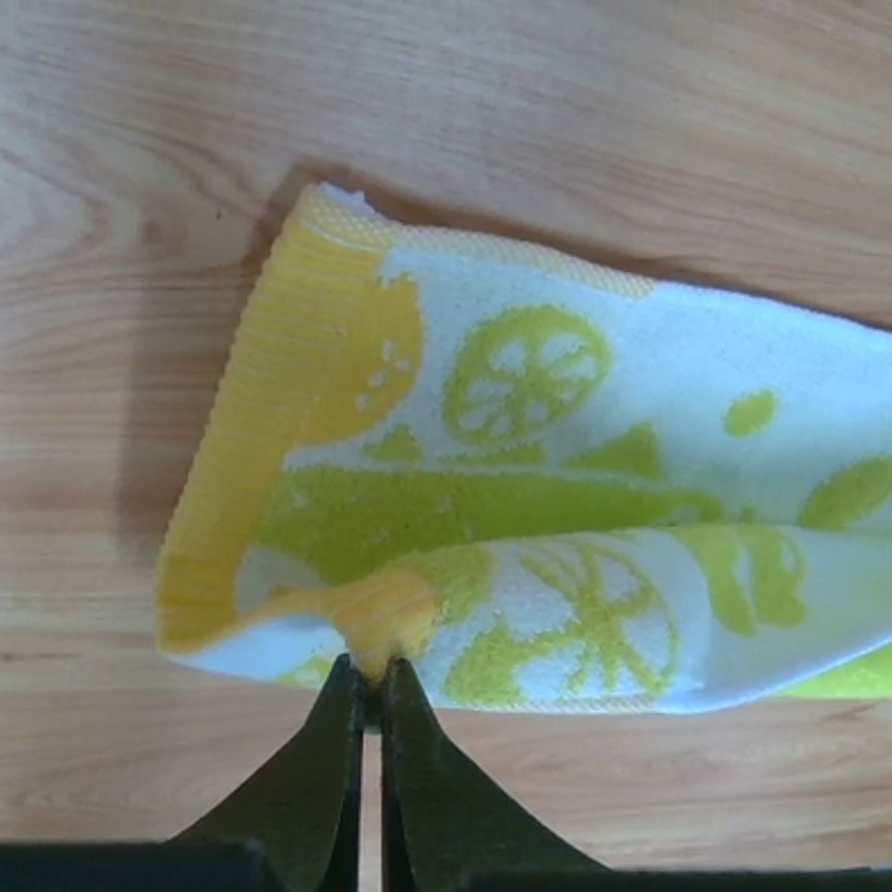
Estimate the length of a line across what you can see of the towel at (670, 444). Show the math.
Physical size ≈ 9.2 cm
Edges: (603, 711), (710, 291)
Size in pixels = √((710 - 603)² + (711 - 291)²) = 433 px
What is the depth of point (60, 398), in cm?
17.4
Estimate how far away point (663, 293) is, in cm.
18.5
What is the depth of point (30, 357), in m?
0.166
